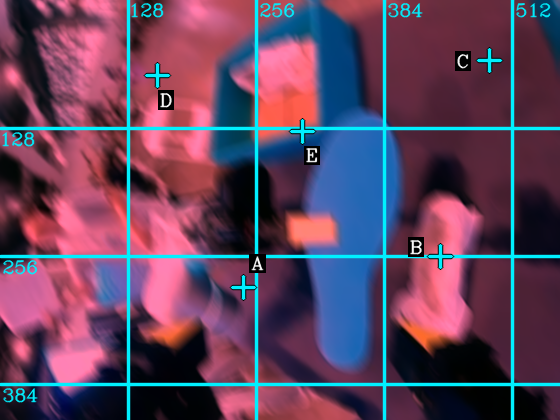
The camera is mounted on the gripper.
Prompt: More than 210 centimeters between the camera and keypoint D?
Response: Yes.

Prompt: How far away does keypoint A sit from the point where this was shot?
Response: 82.3 centimeters.

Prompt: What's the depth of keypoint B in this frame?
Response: 29.1 centimeters.

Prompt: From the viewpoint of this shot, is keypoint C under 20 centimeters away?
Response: No.

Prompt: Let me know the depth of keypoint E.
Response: 42.0 centimeters.

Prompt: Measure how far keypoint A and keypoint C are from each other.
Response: 89.3 centimeters.

